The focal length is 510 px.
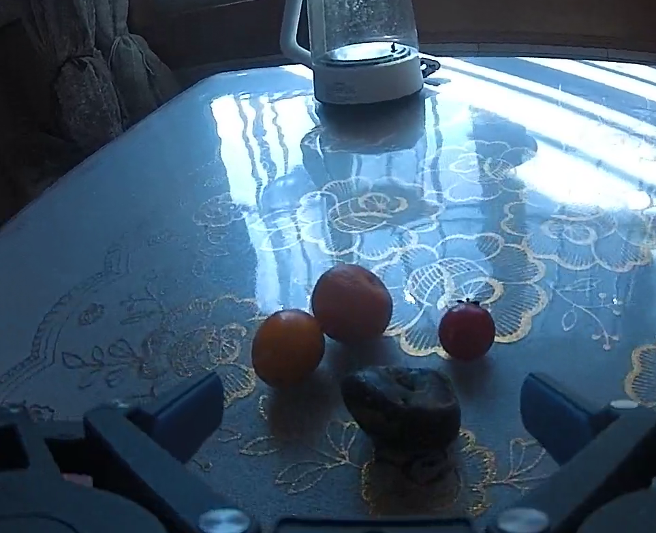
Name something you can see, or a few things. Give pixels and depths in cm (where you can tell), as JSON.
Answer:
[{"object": "glass kettle", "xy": [358, 30]}, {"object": "dark wrinkled fruit", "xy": [402, 405], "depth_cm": 18.8}, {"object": "small red fruit", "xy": [466, 330], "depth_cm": 23.2}]

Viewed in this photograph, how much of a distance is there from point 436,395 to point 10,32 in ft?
6.19

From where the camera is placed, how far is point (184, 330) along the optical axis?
0.30 meters

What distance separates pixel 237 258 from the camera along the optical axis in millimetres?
352

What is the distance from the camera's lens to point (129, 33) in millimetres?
1239

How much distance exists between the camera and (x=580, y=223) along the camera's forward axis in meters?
0.32

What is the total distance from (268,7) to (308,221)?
97.1cm

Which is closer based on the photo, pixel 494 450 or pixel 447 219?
pixel 494 450

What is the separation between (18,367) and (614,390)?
1.161ft

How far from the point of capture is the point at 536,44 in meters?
0.97

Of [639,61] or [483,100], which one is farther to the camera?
[639,61]

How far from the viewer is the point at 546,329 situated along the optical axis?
24.8cm

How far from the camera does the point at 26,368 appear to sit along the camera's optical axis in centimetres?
28.9

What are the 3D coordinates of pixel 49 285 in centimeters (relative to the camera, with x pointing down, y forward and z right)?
(1.6, 36.6, -22.6)

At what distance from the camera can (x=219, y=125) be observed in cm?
59.6

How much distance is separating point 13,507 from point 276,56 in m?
1.26

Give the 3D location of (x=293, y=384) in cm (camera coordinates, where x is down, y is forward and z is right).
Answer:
(5.6, 23.7, -1.7)

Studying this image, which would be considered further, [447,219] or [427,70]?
[427,70]
